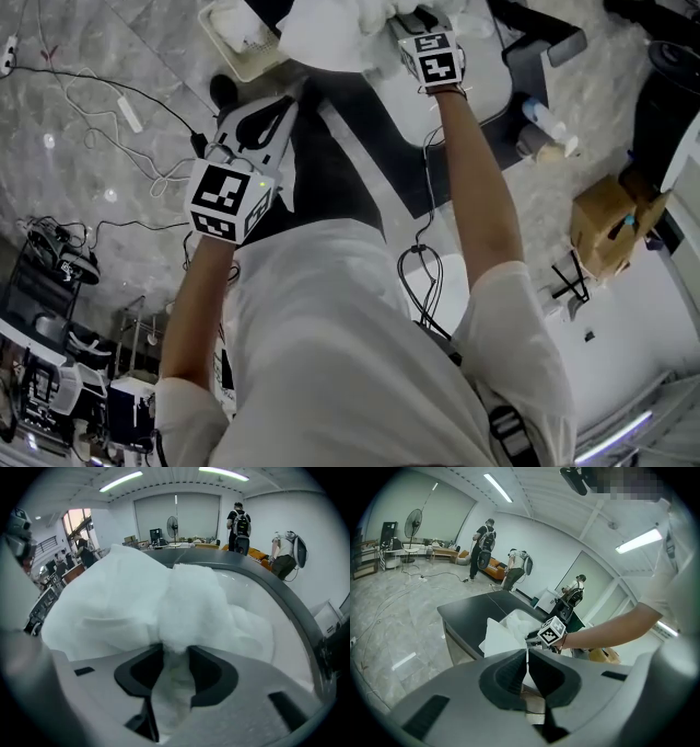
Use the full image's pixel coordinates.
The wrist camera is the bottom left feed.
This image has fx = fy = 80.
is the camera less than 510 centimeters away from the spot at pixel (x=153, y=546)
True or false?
True
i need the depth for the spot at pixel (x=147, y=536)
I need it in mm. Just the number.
3145
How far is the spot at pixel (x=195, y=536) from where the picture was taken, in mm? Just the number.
3030
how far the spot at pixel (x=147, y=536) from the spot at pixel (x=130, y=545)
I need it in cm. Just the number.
113.5
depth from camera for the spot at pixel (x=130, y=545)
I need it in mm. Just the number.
2595
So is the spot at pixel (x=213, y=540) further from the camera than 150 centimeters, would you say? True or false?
True
